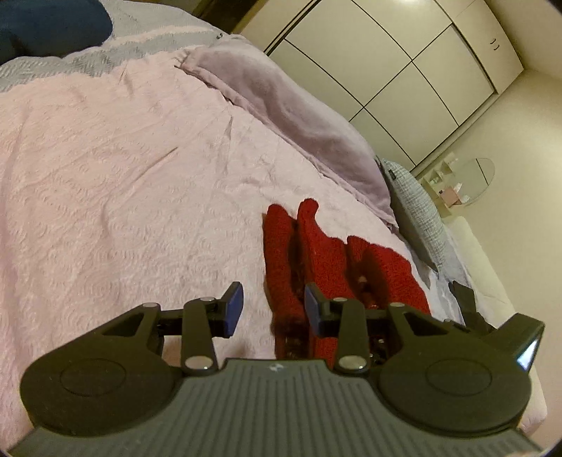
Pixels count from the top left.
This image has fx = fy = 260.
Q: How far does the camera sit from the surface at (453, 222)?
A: 59.4 in or so.
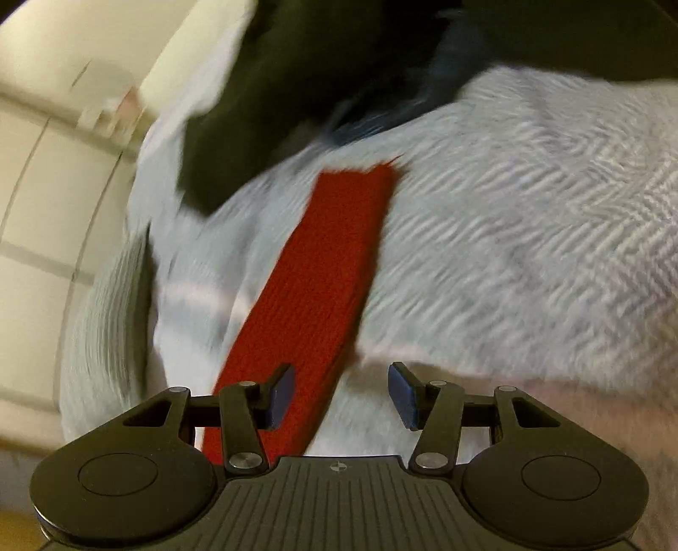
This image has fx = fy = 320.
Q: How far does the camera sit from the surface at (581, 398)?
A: 3.6 in or so.
